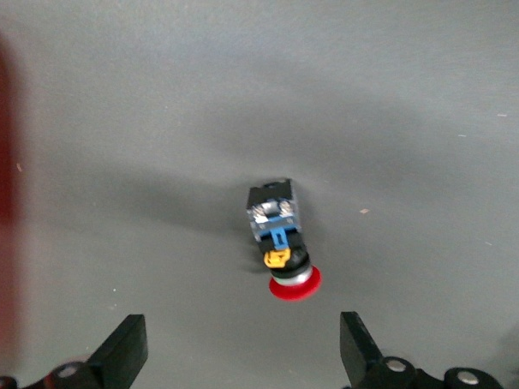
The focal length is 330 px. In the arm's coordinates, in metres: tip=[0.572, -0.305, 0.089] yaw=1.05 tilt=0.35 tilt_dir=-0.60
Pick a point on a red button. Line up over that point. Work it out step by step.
Red button: pixel (280, 245)
Spot straight below the gripper: (254, 241)
Error right in the picture: about 0.019 m
Error up in the picture: about 0.020 m
Picture right, in the arm's axes = (cos(yaw), sin(yaw)) = (cos(1.05), sin(1.05)) = (0.498, 0.867)
Picture up, in the arm's axes = (-sin(yaw), cos(yaw)) = (-0.867, 0.498)
Move = error right * picture right + error up * picture up = 0.019 * (0.498, 0.867) + 0.020 * (-0.867, 0.498) = (-0.008, 0.026) m
Goal = tip + move = (0.572, -0.305) + (-0.008, 0.026) = (0.564, -0.279) m
Distance to move = sqrt((-0.008)^2 + 0.026^2) = 0.027 m
Lined up before moving (within 0.02 m)? 0.027 >= 0.02, so no
